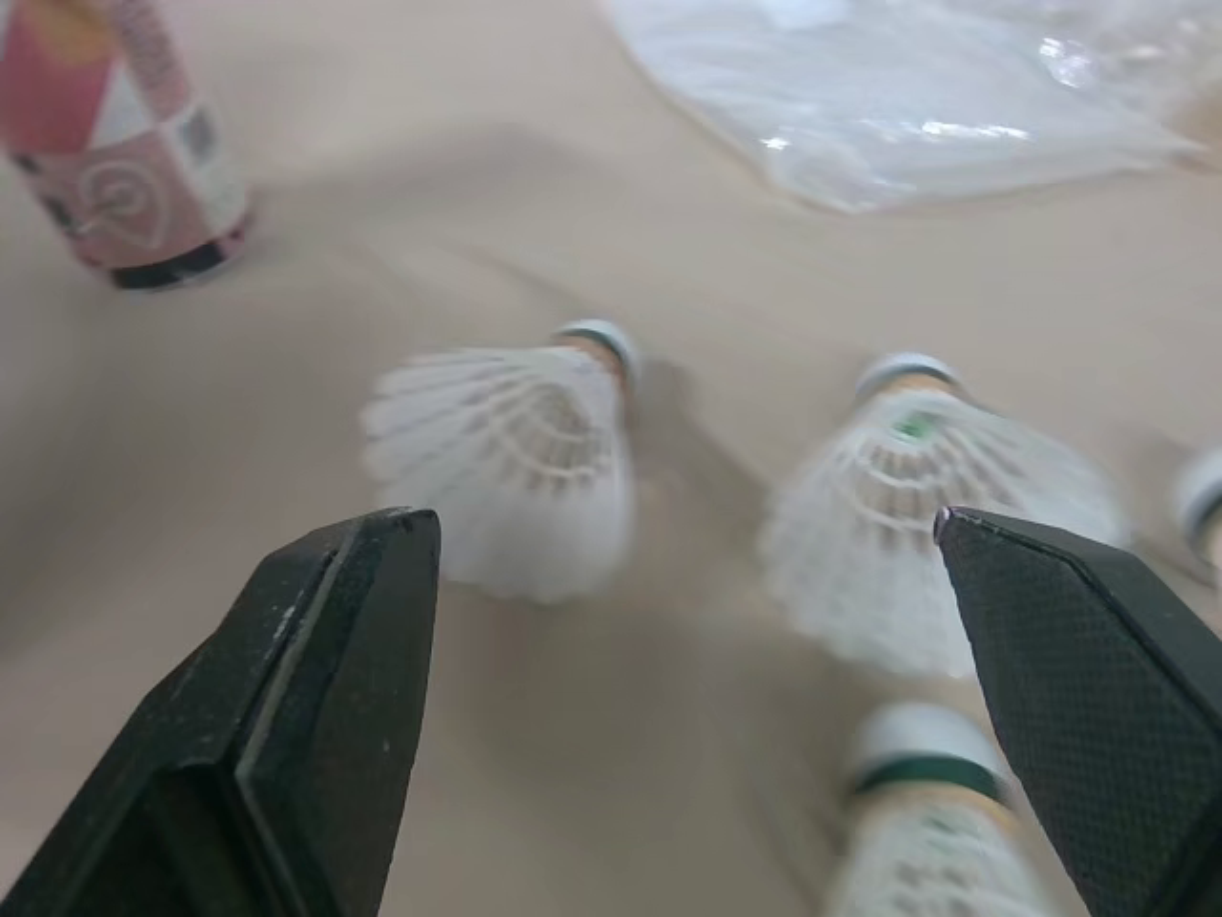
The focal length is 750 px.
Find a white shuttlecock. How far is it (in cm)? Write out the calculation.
Pixel: (503, 440)
Endpoints: (488, 350), (544, 602)
Apparent span = √((544 − 488)² + (602 − 350)²) = 258 px
Physical span ≈ 6.5 cm
Depth = focal length × physical span / apparent span = 750 × 6.5 / 258 = 18.9 cm
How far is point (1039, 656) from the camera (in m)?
0.08
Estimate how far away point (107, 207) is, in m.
0.27
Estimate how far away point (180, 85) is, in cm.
28.0
